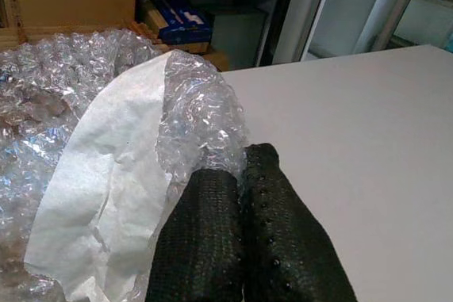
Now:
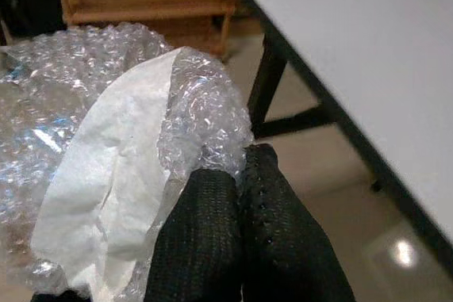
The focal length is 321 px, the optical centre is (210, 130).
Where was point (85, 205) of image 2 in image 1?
moved
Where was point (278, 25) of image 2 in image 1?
hidden
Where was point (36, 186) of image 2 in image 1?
moved
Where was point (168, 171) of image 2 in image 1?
moved
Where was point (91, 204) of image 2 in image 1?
moved
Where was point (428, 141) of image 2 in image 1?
[331, 228]
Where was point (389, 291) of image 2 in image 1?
out of view
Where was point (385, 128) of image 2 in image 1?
hidden
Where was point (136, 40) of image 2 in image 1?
moved
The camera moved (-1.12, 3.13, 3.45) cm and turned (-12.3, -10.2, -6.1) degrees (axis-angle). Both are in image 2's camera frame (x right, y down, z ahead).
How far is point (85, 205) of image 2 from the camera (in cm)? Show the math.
Same point in image 1: it moved, so can't triangulate
Estimated depth ~ 11.1 cm
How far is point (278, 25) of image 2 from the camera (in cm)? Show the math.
Same point in image 1: hidden, so can't triangulate
Estimated depth ~ 30.1 cm
